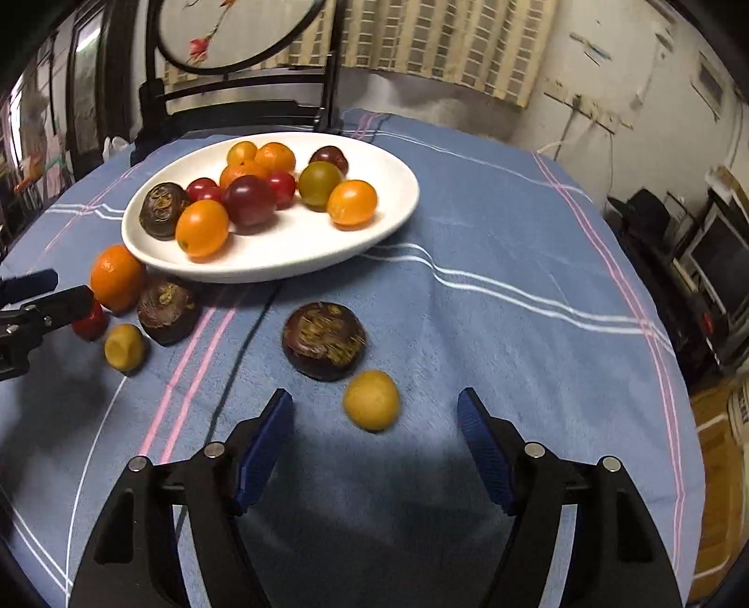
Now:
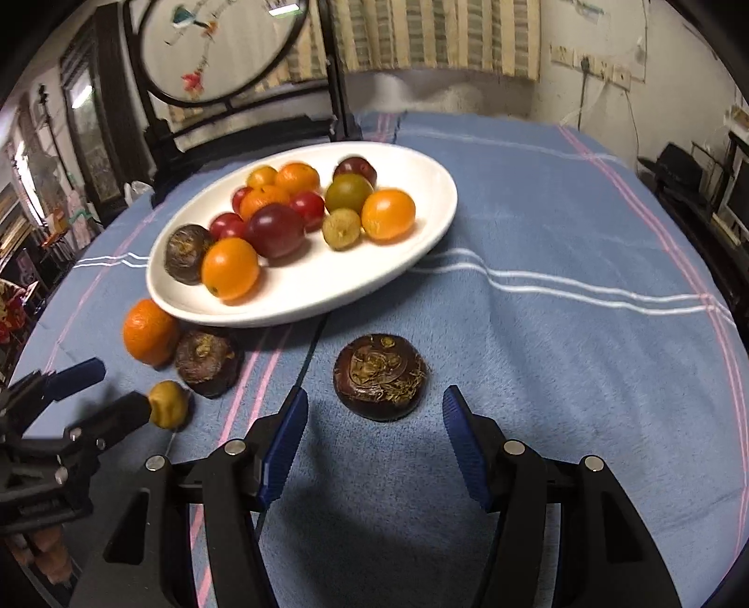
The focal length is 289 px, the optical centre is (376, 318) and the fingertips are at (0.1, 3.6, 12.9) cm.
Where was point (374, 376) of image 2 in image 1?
[319, 336]
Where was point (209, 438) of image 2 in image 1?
[159, 382]
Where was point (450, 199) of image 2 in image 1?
[411, 198]
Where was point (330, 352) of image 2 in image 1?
[281, 312]
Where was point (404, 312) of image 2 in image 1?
[353, 288]
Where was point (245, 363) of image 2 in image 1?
[202, 316]
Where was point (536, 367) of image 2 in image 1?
[467, 353]
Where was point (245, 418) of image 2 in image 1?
[195, 366]
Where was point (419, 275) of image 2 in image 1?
[371, 260]
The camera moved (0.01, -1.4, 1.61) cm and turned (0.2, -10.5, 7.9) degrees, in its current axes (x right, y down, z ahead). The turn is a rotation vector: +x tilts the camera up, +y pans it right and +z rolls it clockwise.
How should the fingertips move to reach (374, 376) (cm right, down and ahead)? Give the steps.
Same point in image 1: (319, 336)
Lens distortion: small
Corrected for the turn = (319, 336) rotated by (-0.2, 10.5, -7.9) degrees = (376, 341)
Disparity in y = 341 − 376 = -35 px
Pixels from centre = 341 − 318 = 23 px
Depth = (focal length × move down − pixels from centre × move ahead) ÷ disparity = (289 × (-1.4) − 23 × 1.61) ÷ (-35) = (-404.6 − 37.03) ÷ (-35) = -441.63 ÷ (-35) = 12.6 cm
Right of the camera = (x − centre x) × depth ÷ focal length = (374 − 376) × 12.6 ÷ 289 = -0.1 cm
Down from the camera = (y − centre y) × depth ÷ focal length = (376 − 318) × 12.6 ÷ 289 = 2.5 cm
Offset = (right, down, depth) − fingertips = (-0.1, 2.5, 12.6) − (0.1, 3.6, 12.9) = (-0.2, -1.1, -0.3) cm
Would closing now pinch that exact spot? maybe
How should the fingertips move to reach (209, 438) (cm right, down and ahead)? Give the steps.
Same point in image 1: (159, 382)
Lens distortion: too large to triangulate
Depth ≈ 12.5 cm
Right of the camera ≈ -8.8 cm
Down from the camera ≈ 6.4 cm
Offset = (right, down, depth) − fingertips = (-8.8, 6.4, 12.5) − (0.1, 3.6, 12.9) = (-8.9, 2.8, -0.4) cm
Would closing now pinch that exact spot? no
